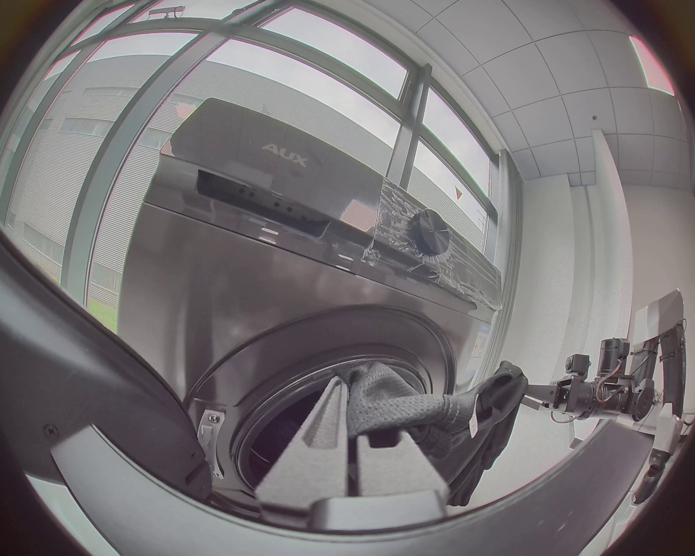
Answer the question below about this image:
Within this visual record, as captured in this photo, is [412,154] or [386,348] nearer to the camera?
[386,348]

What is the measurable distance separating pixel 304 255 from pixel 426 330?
0.648 feet

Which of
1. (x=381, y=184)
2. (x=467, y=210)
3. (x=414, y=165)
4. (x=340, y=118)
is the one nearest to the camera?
(x=381, y=184)

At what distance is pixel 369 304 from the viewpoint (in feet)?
0.658

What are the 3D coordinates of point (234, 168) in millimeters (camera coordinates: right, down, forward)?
(-90, -86, 123)

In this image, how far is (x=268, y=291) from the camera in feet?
0.508

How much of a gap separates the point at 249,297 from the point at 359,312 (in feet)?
0.366

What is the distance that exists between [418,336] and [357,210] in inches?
7.35

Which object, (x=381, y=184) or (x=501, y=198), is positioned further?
(x=501, y=198)

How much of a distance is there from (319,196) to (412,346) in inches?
8.82

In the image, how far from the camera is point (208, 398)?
139mm

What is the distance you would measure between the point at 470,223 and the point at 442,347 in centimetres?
185.6

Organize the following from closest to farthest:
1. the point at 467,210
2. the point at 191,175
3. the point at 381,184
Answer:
the point at 191,175
the point at 381,184
the point at 467,210

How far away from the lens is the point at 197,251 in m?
0.126

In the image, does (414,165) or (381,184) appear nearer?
(381,184)

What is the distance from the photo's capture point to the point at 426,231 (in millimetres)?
210

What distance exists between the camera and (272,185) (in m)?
0.137

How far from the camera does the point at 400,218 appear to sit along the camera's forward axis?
0.202 meters

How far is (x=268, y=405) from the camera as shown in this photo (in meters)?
0.163

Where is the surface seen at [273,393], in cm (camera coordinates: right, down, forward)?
(-7.6, 12.1, 16.7)

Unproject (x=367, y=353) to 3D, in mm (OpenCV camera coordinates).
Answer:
(24, 92, 215)

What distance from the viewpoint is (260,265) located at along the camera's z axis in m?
0.150

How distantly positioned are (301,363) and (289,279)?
9.0cm
